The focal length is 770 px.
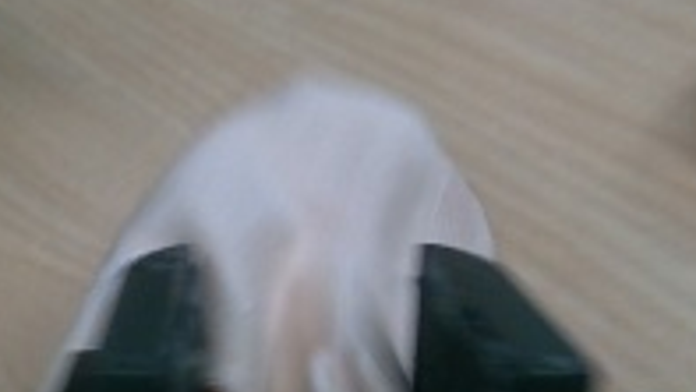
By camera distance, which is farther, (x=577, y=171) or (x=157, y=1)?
(x=157, y=1)

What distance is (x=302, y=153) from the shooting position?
139 millimetres

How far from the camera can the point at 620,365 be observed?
0.14 meters

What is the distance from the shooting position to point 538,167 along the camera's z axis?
0.571ft

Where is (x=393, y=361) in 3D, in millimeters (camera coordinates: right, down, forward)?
(6, 23, 104)

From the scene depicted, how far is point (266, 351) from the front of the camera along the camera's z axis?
4.33 inches

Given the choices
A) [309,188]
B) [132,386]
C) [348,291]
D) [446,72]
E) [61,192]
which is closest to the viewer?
[132,386]

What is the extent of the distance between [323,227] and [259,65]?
79mm

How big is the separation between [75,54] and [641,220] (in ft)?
0.45

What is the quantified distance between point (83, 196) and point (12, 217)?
0.02 meters

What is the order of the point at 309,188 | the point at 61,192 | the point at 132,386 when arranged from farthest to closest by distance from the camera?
the point at 61,192 > the point at 309,188 > the point at 132,386

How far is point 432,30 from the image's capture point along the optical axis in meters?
0.20

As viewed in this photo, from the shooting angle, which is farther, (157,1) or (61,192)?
(157,1)

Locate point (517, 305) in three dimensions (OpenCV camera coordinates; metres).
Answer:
(0.018, 0.012, 0.086)

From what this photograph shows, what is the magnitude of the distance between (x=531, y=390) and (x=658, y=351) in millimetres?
84

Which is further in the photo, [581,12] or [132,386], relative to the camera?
[581,12]

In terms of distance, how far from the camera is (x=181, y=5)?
8.07 inches

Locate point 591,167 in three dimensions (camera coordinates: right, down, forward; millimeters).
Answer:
(52, -6, 175)

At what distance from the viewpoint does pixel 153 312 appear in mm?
81

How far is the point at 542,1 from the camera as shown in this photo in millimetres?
211

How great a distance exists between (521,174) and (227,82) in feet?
0.23

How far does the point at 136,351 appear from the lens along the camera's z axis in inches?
2.86
